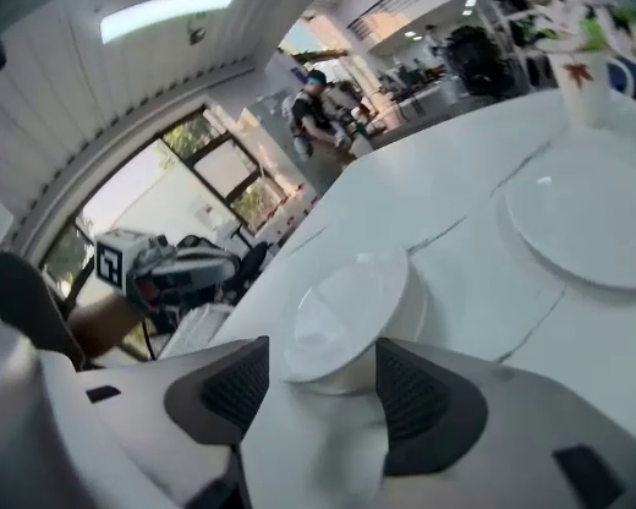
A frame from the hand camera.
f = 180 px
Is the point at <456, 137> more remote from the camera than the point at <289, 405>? Yes.
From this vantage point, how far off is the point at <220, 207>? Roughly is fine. Roughly 2603 mm.
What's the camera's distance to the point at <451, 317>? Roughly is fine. Roughly 111 mm.
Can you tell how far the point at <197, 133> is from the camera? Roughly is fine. Roughly 2358 mm.
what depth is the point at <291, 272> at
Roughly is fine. Roughly 317 mm.
